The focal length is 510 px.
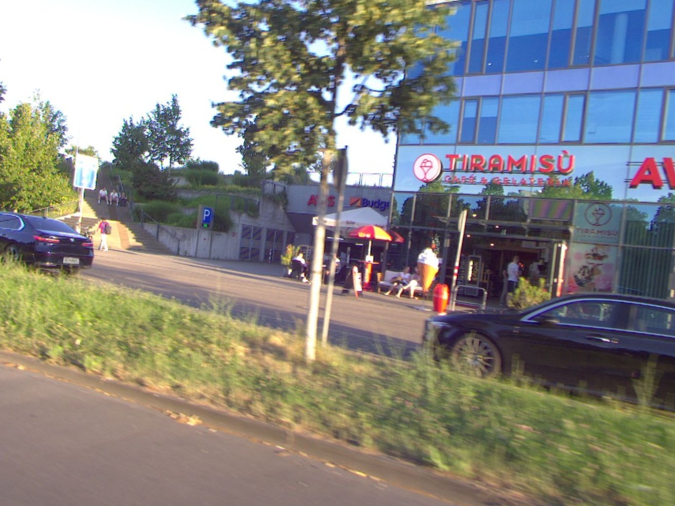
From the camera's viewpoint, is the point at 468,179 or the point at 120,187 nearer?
the point at 468,179

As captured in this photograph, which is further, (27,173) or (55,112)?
(55,112)

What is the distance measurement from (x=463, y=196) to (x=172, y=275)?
10.7 meters

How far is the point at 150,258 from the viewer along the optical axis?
24145mm

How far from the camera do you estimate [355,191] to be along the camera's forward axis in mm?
34420

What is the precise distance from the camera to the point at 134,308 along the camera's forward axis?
753cm

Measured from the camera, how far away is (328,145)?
5956 millimetres

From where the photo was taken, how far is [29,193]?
3128cm

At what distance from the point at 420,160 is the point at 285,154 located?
13.2 m

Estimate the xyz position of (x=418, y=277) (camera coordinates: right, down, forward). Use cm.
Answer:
(296, 87, 1900)

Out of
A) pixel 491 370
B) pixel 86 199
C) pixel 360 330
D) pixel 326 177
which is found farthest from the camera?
pixel 86 199

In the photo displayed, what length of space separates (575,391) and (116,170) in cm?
5165

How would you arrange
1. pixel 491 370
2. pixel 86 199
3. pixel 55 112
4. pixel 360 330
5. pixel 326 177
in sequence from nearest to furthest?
pixel 326 177
pixel 491 370
pixel 360 330
pixel 86 199
pixel 55 112

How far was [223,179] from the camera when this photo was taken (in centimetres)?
3663

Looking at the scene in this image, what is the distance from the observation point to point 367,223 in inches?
823

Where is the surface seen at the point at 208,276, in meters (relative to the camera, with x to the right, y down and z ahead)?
(-4.78, 0.85, 18.44)

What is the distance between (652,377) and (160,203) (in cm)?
3063

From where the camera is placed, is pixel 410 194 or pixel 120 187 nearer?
pixel 410 194

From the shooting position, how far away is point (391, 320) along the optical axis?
12.7 m

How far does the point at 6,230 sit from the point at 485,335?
40.7 feet

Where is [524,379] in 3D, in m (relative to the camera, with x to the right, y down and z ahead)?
(2.40, 1.57, 6.78)

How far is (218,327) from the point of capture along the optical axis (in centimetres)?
766

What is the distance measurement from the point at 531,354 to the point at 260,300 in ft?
26.9
